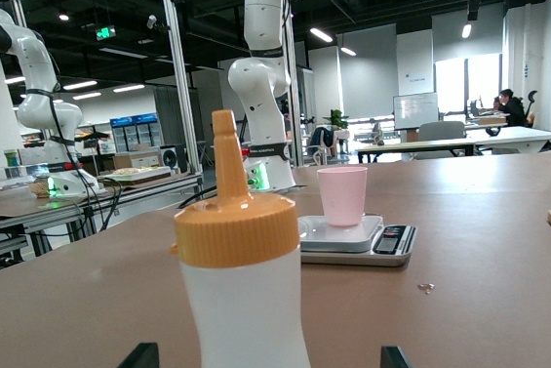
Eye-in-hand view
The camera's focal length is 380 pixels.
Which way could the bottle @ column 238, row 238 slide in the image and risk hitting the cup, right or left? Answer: Right
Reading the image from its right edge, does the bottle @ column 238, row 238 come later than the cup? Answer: Yes
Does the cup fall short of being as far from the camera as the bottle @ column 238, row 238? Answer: No
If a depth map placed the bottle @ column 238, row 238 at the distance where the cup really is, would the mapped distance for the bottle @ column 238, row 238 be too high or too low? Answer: Too high
